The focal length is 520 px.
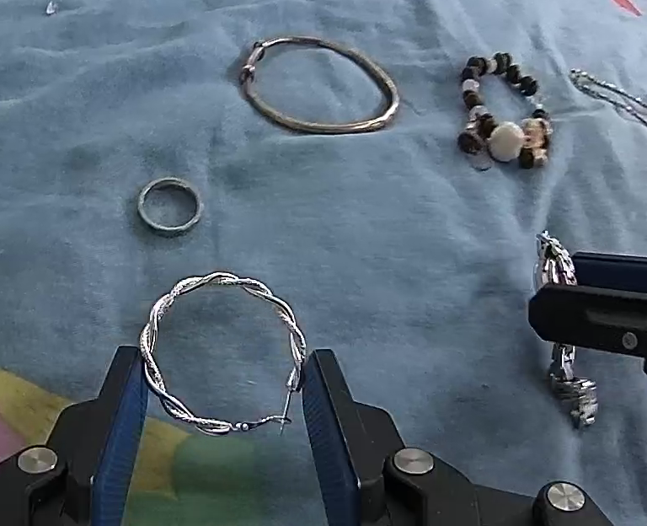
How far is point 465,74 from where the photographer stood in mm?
233

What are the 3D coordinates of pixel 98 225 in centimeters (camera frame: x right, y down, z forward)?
(-6.8, -1.1, 14.7)

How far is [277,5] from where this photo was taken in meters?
0.24

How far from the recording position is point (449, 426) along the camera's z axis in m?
0.14

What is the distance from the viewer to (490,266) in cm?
17.9

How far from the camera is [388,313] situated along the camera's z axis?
0.16 metres

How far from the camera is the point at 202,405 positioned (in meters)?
0.13

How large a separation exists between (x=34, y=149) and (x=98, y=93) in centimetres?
3.7

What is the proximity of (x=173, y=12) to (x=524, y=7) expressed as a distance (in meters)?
0.26

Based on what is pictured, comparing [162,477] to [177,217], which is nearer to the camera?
[162,477]

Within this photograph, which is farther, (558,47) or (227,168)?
(558,47)

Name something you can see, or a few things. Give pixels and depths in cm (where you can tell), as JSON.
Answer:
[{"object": "plain silver bangle", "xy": [323, 98]}, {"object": "twisted silver hoop", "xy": [224, 365]}, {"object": "small ring", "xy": [169, 207]}, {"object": "beaded bracelet", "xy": [505, 127]}, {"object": "watch", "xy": [574, 392], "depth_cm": 15.8}]

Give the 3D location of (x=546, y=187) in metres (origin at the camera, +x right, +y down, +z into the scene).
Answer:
(0.098, -0.031, 0.210)

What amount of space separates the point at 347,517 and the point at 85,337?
88 mm

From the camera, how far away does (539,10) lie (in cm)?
33.5

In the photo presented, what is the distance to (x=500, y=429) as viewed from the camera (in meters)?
0.15

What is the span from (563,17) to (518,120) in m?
0.19

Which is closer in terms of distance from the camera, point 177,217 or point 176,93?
point 177,217
